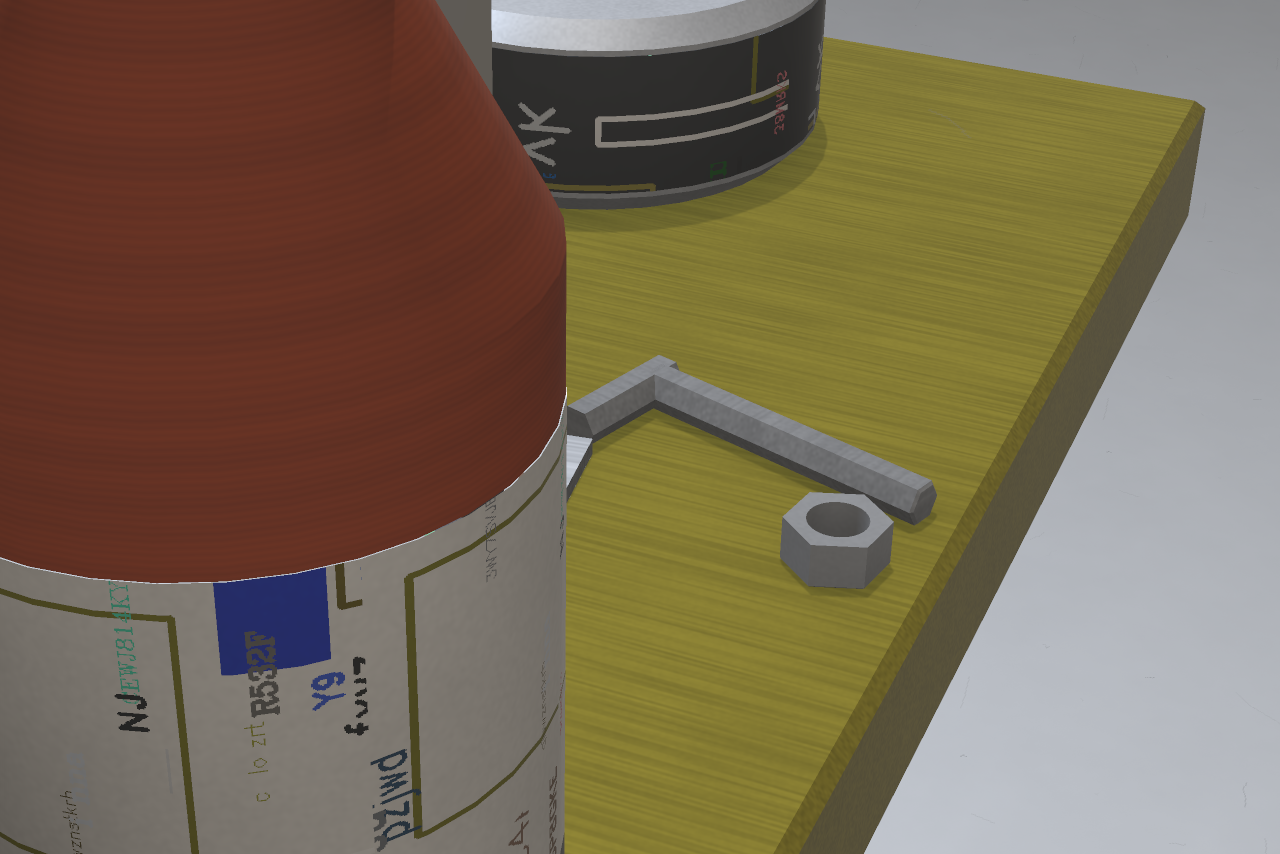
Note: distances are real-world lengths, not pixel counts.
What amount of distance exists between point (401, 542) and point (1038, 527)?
1.284 m

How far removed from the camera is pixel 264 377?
0.151m

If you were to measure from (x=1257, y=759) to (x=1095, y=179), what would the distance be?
880mm

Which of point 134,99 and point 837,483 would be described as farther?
point 837,483

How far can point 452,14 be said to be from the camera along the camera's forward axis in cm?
26.0

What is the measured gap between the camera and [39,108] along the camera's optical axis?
0.150m

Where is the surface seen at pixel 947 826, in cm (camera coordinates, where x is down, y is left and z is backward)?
(20.6, -15.8, -117.5)

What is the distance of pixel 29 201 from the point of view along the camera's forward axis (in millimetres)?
151

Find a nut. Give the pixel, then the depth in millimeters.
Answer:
(836, 540), 298 millimeters

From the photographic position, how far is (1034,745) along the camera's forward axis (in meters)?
1.233

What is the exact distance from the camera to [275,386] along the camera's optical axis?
0.497 feet

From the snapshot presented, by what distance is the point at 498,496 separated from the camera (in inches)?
6.60

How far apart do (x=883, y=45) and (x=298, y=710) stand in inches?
78.47

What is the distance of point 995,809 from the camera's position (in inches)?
46.74

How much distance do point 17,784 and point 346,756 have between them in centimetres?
2.5

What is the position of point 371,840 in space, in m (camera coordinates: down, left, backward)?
(0.031, 0.020, -0.173)

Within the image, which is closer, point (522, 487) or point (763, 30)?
point (522, 487)

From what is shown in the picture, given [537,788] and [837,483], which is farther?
[837,483]
